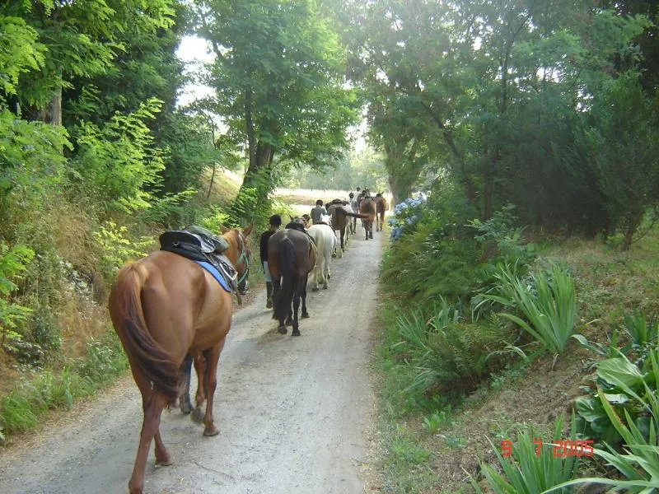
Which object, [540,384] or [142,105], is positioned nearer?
[540,384]

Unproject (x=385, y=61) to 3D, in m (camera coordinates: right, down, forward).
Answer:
(1.27, -4.25, 11.04)

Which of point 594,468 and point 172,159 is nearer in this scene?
point 594,468

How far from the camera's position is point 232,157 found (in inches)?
715

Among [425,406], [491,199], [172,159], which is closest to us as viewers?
[425,406]

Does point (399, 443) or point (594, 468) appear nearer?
point (594, 468)

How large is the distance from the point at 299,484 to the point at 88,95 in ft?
33.0

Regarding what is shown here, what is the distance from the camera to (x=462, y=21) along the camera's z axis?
30.8ft

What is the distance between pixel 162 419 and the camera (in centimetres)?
558

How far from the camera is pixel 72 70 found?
824 cm

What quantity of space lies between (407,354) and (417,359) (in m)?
0.87

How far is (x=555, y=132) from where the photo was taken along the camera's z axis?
7.54 m

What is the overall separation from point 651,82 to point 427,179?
193 inches

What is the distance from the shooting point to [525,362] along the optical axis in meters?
4.92

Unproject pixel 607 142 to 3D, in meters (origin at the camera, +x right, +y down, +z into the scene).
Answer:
(3.70, -1.40, 6.41)

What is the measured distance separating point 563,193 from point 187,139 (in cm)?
1027

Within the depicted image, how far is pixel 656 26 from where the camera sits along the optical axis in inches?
342

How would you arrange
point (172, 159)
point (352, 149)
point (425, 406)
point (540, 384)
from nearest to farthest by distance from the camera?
point (540, 384)
point (425, 406)
point (172, 159)
point (352, 149)

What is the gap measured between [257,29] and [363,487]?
1374 centimetres

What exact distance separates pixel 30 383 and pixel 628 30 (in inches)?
393

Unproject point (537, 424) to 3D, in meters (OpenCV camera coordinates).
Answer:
(1.66, 1.42, 3.85)

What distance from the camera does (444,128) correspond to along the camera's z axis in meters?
10.3

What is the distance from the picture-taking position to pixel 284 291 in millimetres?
8609
